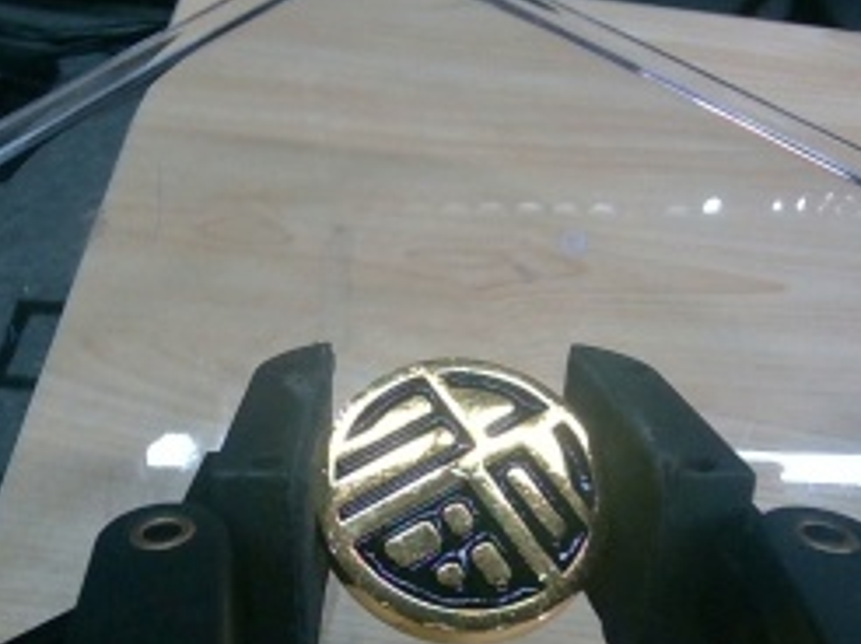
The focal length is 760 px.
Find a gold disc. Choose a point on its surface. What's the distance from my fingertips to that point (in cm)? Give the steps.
Where the fingertips would meet: at (442, 436), depth ≈ 11.4 cm
Gold disc: at (456, 505), depth ≈ 8.8 cm
Forward = object depth - fingertip depth = 8.8 - 11.4 = -2.6 cm
Right of the fingertips ≈ -0.1 cm
Down from the fingertips ≈ 0.6 cm
Distance = sqrt(forward^2 + right^2 + down^2) = sqrt((-2.6)^2 + (-0.1)^2 + 0.6^2) = 2.7 cm
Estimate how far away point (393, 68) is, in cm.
32.3
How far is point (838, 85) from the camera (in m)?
0.355
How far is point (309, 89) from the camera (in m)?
0.308
